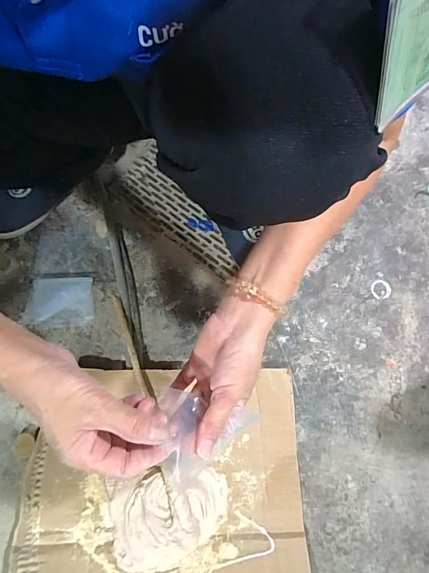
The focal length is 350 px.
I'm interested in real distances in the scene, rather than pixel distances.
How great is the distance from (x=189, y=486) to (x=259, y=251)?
296mm

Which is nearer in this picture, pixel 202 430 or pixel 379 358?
pixel 202 430

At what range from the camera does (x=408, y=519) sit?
43.5 cm

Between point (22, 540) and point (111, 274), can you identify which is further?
point (111, 274)

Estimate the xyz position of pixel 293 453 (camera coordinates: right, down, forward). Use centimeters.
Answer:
(10.1, 21.5, 45.4)

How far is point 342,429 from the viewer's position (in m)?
0.468

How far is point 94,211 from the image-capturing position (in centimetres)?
56.1

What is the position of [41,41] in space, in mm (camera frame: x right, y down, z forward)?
(-99, -141, 205)

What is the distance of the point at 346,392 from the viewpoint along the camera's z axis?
1.586ft

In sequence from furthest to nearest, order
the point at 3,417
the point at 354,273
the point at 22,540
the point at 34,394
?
the point at 354,273 > the point at 3,417 > the point at 22,540 > the point at 34,394

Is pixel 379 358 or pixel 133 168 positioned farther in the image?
pixel 133 168

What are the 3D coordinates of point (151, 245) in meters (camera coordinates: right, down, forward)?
(-0.097, -0.063, 0.547)

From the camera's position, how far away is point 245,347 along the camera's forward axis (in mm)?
302

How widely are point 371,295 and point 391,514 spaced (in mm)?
285

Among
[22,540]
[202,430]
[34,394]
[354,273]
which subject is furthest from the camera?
[354,273]

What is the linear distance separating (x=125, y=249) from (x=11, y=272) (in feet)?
0.560

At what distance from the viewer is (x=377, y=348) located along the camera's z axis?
0.503 metres

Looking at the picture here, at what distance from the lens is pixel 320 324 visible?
1.680 feet

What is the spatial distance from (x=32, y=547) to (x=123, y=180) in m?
0.497

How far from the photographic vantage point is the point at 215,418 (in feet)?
0.983

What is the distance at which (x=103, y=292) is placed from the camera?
52.1 centimetres

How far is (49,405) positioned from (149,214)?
36.6cm

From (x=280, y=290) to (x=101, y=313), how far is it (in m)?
0.301
